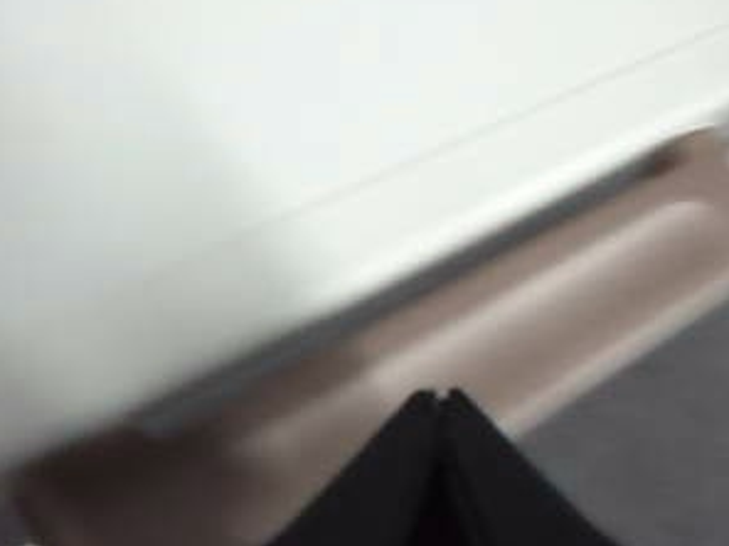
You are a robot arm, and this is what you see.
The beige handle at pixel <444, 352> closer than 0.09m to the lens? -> Nope.
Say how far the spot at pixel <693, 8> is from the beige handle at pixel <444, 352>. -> 0.080m.
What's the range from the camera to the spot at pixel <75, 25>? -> 0.152m.
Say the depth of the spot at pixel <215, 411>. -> 0.155m.
